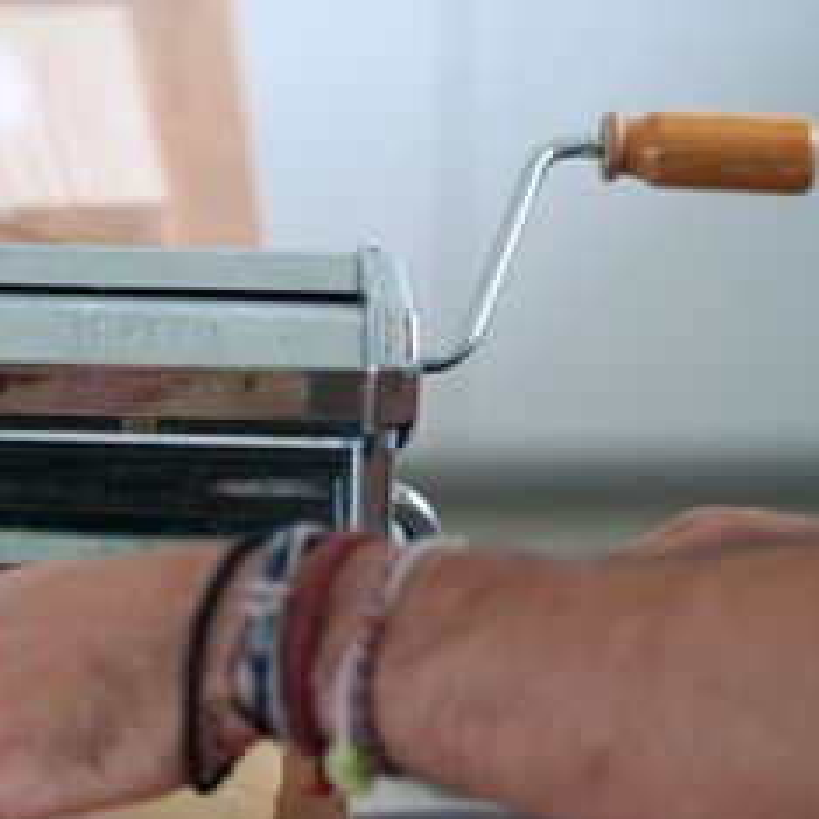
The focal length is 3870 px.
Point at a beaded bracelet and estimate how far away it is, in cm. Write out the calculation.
Pixel: (355, 680)
Edges: (341, 789), (411, 544)
Apparent size = sqrt((411 - 341)**2 + (789 - 544)**2) = 255 px
Real size ~ 8.1 cm
Depth = focal length * real size / apparent size = 3870 * 8.1 / 255 = 122.9 cm
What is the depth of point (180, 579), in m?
1.265
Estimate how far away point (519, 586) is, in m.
1.213
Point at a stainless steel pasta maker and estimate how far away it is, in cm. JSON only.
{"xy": [176, 379], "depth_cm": 134.8}
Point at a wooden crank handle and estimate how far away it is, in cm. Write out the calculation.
Pixel: (715, 152)
Edges: (607, 145), (817, 155)
Apparent size = sqrt((817 - 607)**2 + (155 - 145)**2) = 210 px
Real size ~ 7.8 cm
Depth = focal length * real size / apparent size = 3870 * 7.8 / 210 = 143.7 cm
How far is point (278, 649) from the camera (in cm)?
123.0
